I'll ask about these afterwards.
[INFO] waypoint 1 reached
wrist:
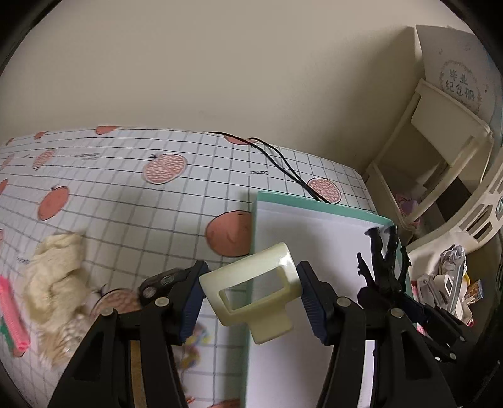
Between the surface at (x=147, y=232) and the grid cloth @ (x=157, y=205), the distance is 4.0 cm.
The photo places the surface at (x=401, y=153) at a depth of 37.4 cm.
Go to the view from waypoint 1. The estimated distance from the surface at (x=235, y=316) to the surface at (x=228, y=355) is 8.9 cm.
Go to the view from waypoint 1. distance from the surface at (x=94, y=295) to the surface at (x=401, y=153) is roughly 65.4 cm
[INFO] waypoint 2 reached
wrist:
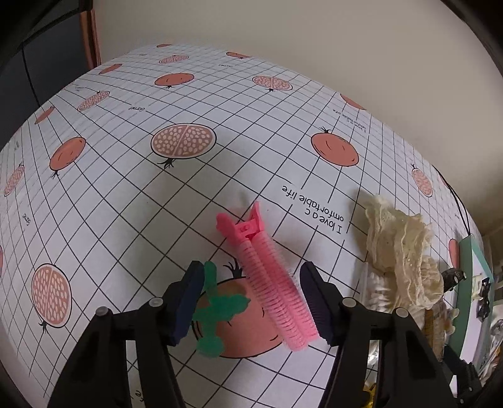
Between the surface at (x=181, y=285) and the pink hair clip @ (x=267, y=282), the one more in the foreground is the surface at (x=181, y=285).
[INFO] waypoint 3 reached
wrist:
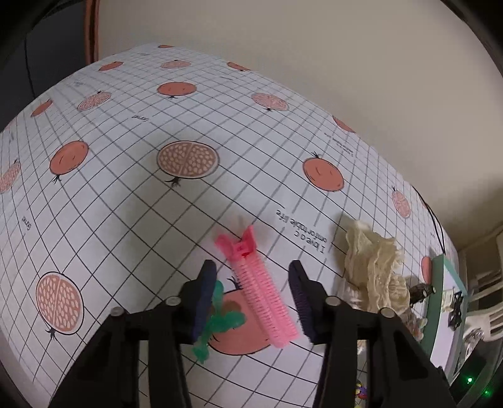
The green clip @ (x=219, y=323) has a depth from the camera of 13.4 cm.
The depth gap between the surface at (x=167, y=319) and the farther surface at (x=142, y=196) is 10.7 cm.
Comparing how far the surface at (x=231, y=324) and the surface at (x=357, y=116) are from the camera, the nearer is the surface at (x=231, y=324).
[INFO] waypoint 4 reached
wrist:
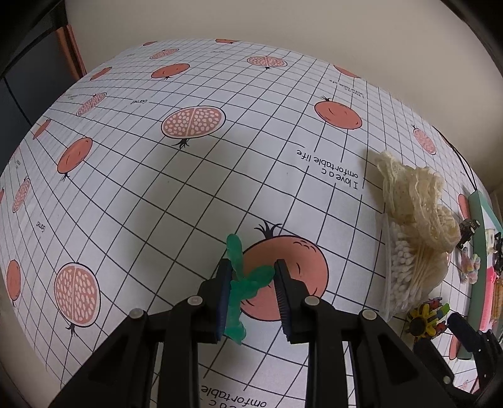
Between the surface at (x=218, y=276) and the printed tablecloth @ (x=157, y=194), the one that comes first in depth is the surface at (x=218, y=276).
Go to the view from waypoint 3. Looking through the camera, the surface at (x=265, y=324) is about 13.7 cm away.
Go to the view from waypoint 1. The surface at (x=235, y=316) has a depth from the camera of 9.5 cm.
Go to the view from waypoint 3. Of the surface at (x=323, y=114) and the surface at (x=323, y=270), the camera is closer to the surface at (x=323, y=270).
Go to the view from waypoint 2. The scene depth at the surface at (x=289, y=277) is 11.5 cm.
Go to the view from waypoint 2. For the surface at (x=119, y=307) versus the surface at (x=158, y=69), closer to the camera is the surface at (x=119, y=307).
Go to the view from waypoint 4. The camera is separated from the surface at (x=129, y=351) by 4.5 cm.
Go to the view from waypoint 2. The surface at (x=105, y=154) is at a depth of 16.4 cm.
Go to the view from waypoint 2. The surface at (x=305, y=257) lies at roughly 14.7 cm from the camera.
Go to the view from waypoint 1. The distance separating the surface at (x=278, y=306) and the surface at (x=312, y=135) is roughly 40.3 cm.
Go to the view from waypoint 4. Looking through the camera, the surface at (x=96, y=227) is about 13.4 cm away.
